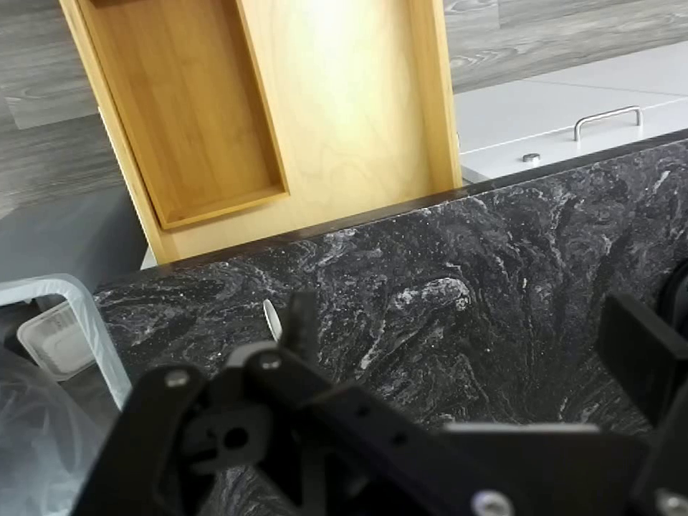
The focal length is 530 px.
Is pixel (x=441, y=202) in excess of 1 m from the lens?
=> no
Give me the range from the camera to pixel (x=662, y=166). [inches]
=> 24.7
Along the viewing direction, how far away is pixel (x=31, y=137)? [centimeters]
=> 124.0
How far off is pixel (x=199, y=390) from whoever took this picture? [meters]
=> 0.106
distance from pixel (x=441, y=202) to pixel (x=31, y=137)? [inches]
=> 42.5
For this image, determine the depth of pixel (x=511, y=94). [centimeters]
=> 119.0
